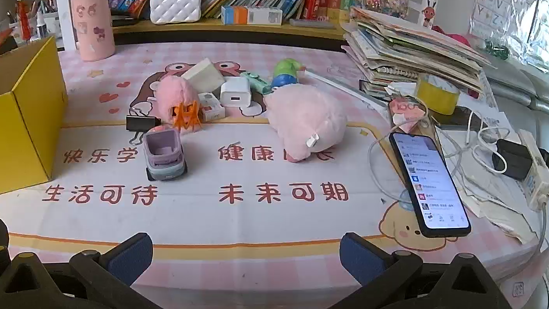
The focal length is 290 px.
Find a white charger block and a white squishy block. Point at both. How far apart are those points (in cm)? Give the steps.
White charger block: pixel (234, 90), depth ≈ 41.3 cm
White squishy block: pixel (204, 76), depth ≈ 41.4 cm
Difference across the image ≈ 5.1 cm
Depth difference = 41.4 - 41.3 = 0.1 cm
Distance = √(difference across the image² + depth difference²) = √(5.1² + 0.1²) = 5.1 cm
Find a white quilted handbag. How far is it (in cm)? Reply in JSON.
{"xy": [180, 4], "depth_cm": 62.6}
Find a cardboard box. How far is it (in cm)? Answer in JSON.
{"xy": [5, 106], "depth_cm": 21.2}
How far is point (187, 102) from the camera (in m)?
0.349
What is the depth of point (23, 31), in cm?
58.5
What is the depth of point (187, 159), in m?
0.333
